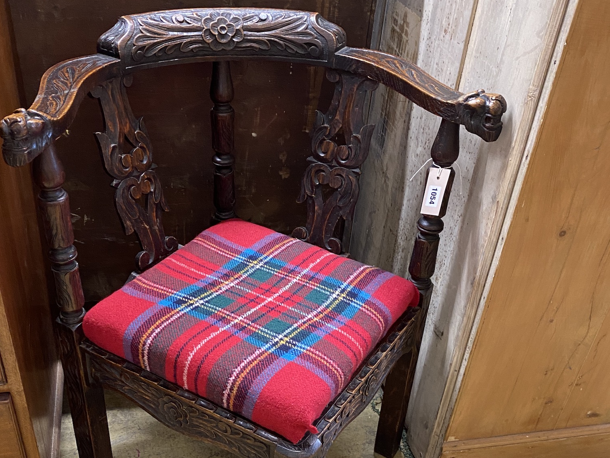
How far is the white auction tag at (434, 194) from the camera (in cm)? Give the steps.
Endpoints: (442, 167), (432, 215)
Physical size ≈ 9.0 cm
Apparent size = √((442 − 432)² + (215 − 167)²) = 49 px
Focal length ≈ 680 px
Depth = focal length × physical size / apparent size = 680 × 9.0 / 49 = 124.9 cm
